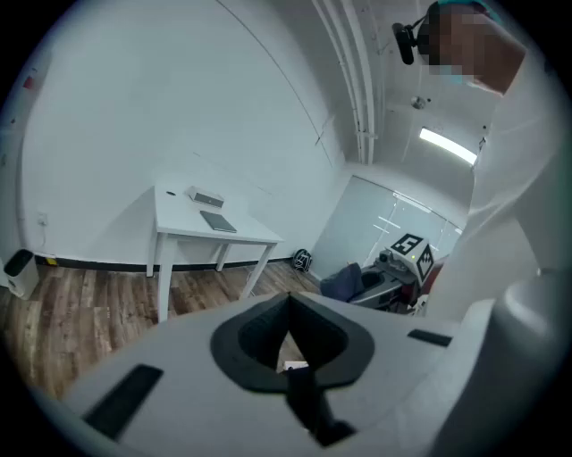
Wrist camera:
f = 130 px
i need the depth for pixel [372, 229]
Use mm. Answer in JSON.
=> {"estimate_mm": 2301}
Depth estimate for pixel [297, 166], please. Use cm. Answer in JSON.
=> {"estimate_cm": 157.5}
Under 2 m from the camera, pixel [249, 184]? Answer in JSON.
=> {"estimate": true}
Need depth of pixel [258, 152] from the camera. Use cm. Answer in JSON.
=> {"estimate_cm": 109.8}
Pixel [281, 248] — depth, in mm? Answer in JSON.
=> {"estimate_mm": 2293}
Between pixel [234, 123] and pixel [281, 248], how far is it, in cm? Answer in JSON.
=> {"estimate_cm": 189.2}
